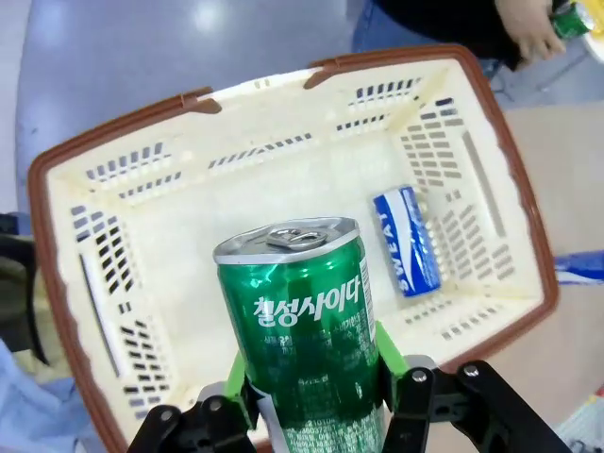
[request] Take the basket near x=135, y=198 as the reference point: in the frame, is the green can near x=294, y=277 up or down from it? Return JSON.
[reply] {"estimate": "down"}
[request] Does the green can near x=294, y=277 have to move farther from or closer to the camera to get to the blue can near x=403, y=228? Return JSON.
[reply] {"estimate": "farther"}
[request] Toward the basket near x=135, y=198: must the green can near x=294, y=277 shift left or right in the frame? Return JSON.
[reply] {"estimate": "left"}
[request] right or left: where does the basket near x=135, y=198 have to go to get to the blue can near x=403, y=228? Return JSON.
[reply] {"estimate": "right"}
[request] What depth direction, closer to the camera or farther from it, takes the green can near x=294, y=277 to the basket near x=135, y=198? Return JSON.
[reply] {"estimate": "farther"}
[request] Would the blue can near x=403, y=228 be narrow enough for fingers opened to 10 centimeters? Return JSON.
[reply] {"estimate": true}
